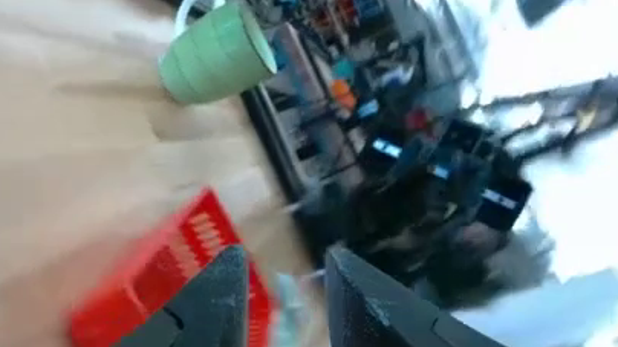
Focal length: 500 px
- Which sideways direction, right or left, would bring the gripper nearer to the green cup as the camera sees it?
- Left
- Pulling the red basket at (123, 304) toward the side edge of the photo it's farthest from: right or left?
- Right
